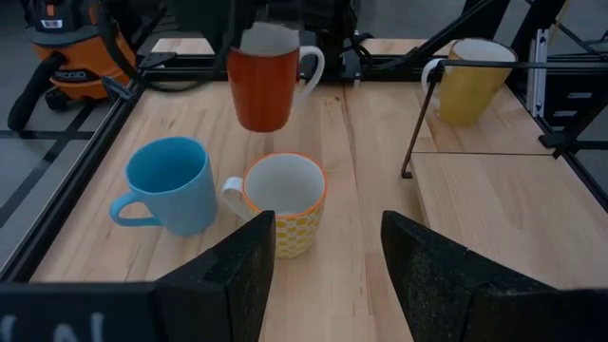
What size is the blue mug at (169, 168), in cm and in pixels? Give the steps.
True size ≈ 10.5 cm
Opposite edges: (160, 225), (175, 137)
Apparent size = √((175 - 160)² + (225 - 137)²) = 89 px
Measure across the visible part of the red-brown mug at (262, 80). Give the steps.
True size ≈ 13.1 cm
Opposite edges: (237, 113), (299, 35)
Apparent size = √((299 - 237)² + (113 - 35)²) = 100 px
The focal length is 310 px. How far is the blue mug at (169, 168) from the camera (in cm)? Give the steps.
Depth = focal length · true size / apparent size = 310 · 10.5 / 89 = 36.6 cm
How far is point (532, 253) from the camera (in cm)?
32.8
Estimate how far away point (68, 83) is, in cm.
183.0
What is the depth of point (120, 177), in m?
0.45
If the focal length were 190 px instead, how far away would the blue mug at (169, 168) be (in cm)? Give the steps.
Depth = focal length · true size / apparent size = 190 · 10.5 / 89 = 22.4 cm
